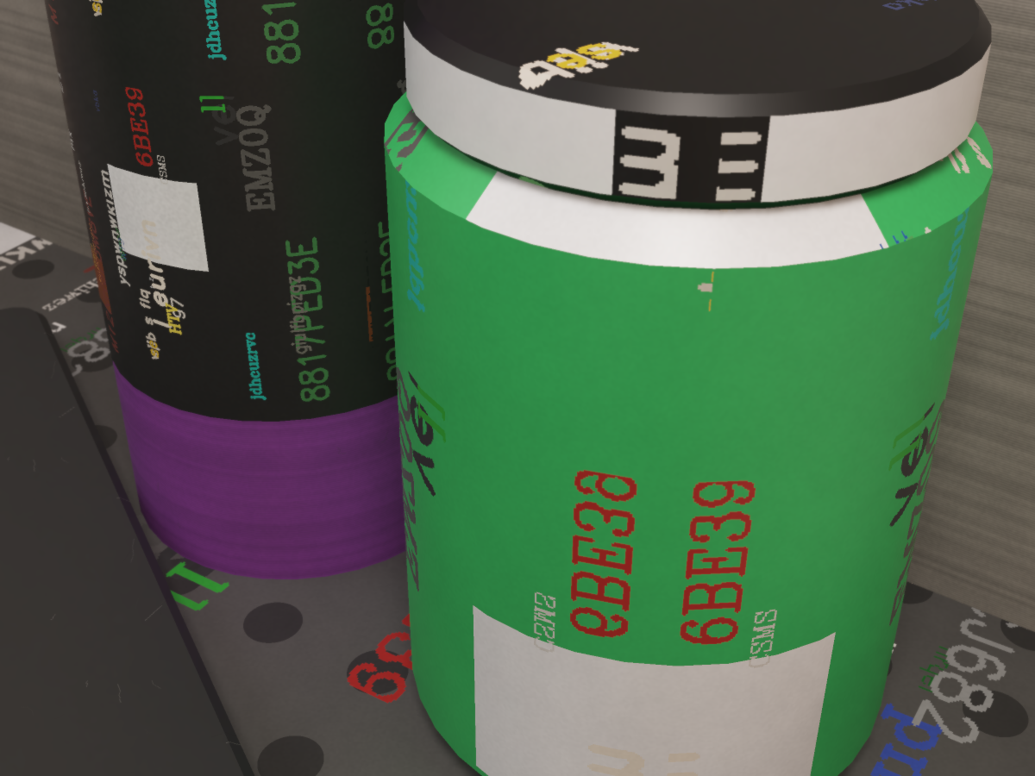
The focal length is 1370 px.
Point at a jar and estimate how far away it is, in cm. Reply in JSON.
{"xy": [674, 366], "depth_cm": 17.5}
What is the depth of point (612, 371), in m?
0.177
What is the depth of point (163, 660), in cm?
24.8
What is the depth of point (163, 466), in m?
0.279
